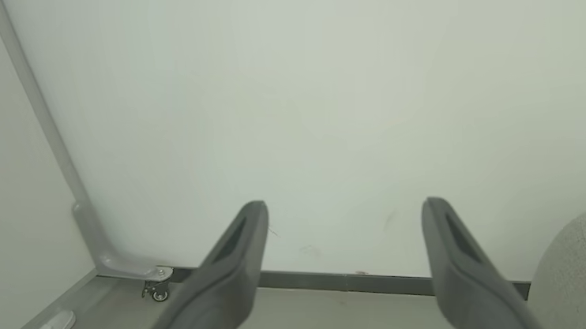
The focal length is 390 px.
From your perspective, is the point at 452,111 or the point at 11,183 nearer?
the point at 452,111

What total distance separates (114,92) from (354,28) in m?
0.50

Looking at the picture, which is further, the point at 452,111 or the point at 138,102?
the point at 138,102

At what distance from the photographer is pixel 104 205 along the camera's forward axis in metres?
0.96

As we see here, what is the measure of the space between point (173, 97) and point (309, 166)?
0.29 metres

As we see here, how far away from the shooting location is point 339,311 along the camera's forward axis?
79.2cm

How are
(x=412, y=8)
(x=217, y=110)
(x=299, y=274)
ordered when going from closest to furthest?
(x=412, y=8), (x=217, y=110), (x=299, y=274)

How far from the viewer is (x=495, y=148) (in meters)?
0.62

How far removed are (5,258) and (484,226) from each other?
924 millimetres

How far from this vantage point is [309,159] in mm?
736

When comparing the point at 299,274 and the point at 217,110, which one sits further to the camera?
the point at 299,274

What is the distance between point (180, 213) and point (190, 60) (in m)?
0.35

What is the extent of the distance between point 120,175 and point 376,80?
0.61 meters

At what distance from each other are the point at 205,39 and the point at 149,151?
0.919 feet

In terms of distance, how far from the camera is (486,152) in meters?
0.62

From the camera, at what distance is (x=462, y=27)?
22.06 inches

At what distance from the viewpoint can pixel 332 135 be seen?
2.297 feet

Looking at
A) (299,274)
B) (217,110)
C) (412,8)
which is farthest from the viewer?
(299,274)

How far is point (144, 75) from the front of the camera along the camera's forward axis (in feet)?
2.54

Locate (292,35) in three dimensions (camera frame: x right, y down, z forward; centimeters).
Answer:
(0.1, -20.8, 64.9)

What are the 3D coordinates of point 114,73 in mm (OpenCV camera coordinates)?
(-344, -175, 796)

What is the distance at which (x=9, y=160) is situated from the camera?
2.659ft

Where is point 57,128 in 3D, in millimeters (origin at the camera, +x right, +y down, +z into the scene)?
(-518, -79, 903)
